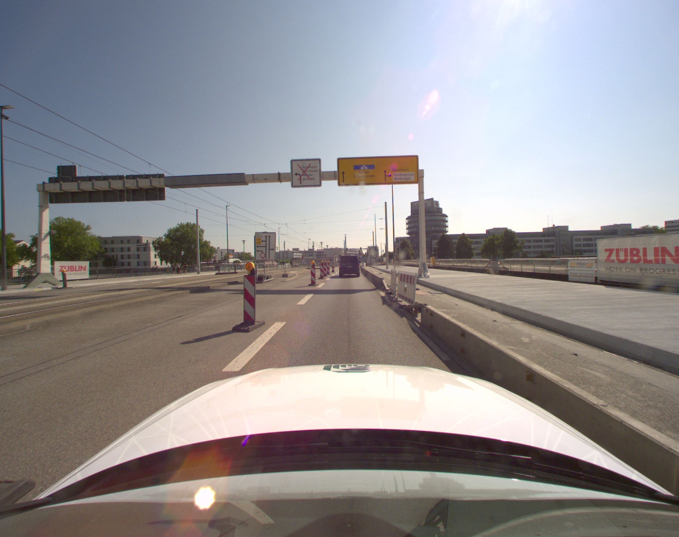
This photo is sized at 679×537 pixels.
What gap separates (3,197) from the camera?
19201mm

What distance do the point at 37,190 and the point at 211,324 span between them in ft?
82.9

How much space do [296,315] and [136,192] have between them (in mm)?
21524

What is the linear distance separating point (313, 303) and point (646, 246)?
12.0 meters

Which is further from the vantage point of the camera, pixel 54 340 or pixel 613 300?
pixel 613 300

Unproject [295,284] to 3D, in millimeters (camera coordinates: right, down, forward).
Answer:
(-2683, 959, 17659)

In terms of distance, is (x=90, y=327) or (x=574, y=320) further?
(x=90, y=327)

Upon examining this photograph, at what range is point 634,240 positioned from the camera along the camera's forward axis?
1031 centimetres

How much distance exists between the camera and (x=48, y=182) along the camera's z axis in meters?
22.0

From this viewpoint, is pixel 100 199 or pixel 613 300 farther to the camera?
pixel 100 199

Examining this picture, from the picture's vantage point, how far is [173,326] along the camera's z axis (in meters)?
6.61

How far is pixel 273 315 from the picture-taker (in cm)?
793

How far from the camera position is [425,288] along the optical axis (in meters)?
15.1

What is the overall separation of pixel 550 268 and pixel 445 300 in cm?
897

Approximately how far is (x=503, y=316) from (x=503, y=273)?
1382 cm

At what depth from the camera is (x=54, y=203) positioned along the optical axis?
2205 centimetres

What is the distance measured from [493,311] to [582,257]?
8037mm

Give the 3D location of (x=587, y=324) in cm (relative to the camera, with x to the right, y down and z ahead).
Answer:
(482, 107, 551)

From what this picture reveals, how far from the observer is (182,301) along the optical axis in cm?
1043

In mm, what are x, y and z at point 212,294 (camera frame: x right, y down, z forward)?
(-5534, 1114, 12578)

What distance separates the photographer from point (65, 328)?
21.0 feet

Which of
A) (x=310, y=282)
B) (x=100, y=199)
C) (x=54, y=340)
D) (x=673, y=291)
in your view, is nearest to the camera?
(x=54, y=340)

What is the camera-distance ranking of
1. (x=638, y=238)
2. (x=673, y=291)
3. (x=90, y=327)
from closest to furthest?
(x=90, y=327)
(x=673, y=291)
(x=638, y=238)
